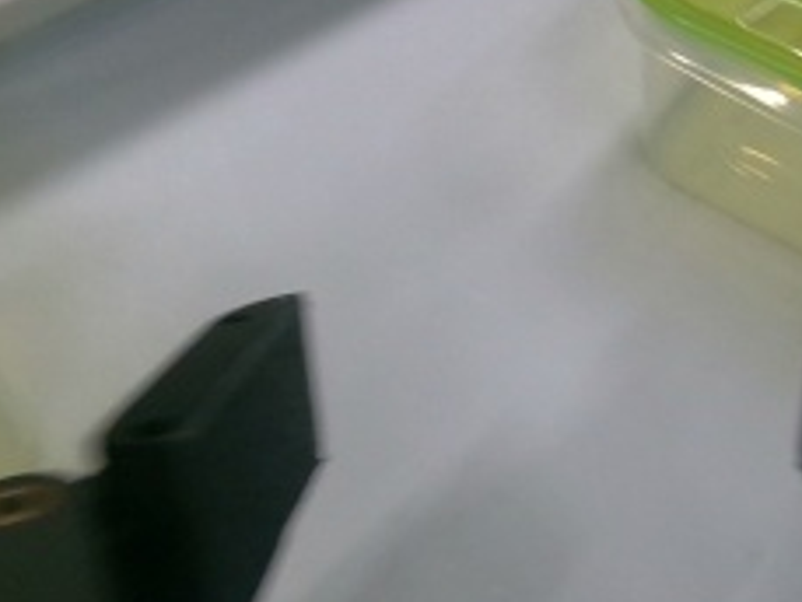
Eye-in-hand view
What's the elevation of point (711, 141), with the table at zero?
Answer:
0.0 inches
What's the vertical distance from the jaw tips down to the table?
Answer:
1.4 inches
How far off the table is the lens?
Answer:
5.3 inches
